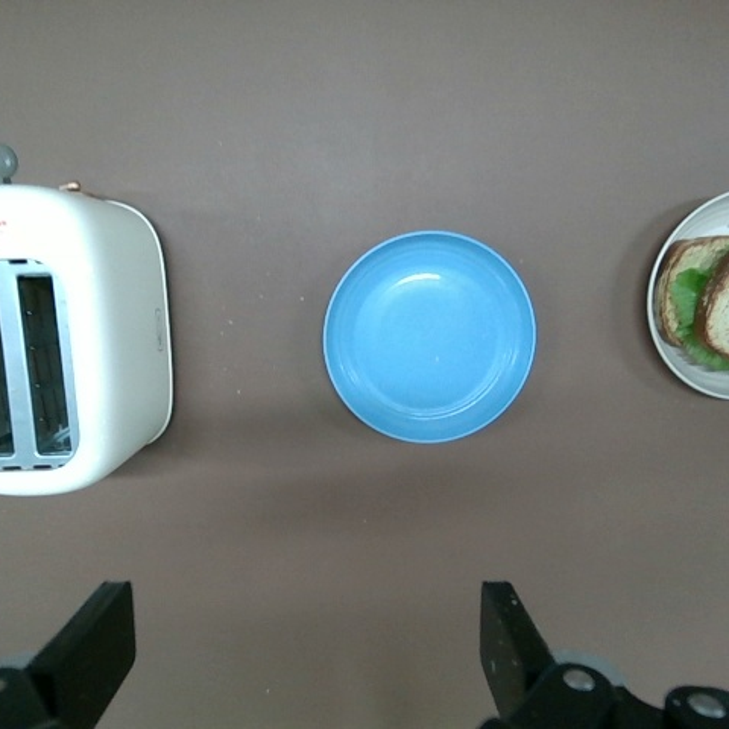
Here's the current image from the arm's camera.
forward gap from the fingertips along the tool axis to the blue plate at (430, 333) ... 41.0 cm.
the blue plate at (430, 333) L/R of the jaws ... Right.
